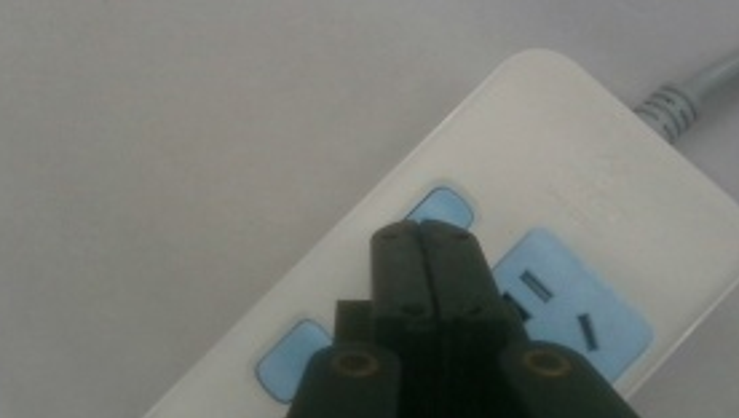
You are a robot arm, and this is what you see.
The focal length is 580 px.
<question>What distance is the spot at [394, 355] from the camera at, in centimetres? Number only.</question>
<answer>7.3</answer>
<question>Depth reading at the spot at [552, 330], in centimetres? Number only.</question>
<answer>12.3</answer>
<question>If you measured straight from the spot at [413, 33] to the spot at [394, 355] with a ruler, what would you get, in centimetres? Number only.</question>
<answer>11.9</answer>
